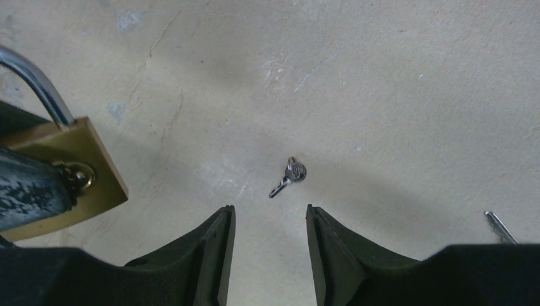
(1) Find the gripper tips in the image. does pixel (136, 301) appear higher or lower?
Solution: lower
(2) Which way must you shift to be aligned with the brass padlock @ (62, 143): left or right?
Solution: left
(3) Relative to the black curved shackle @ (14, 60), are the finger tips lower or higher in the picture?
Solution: lower
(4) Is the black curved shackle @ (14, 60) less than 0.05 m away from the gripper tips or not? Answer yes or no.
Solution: no
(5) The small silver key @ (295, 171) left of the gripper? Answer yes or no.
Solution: no
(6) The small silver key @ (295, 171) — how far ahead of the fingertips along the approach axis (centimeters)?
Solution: 4.4
